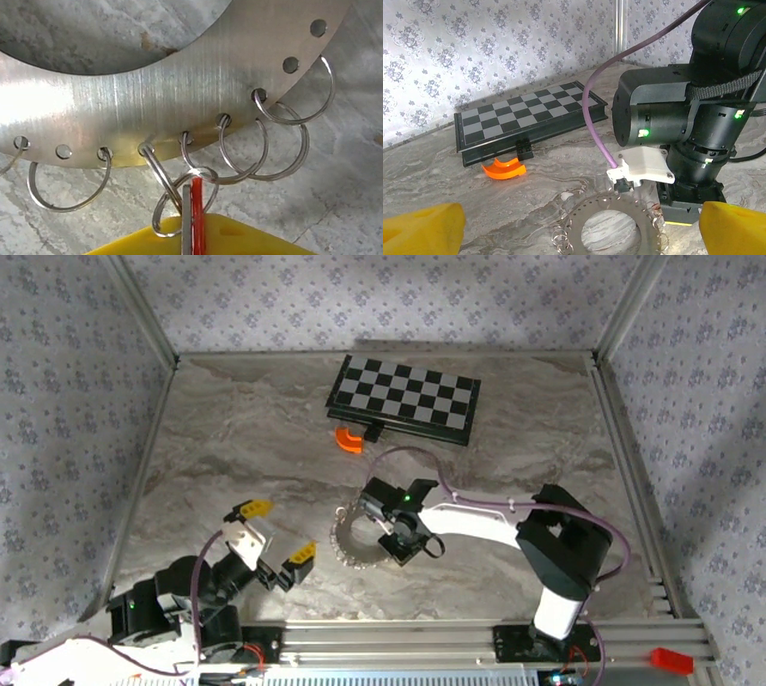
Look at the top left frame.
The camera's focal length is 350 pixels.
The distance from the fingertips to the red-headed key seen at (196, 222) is 26 mm.
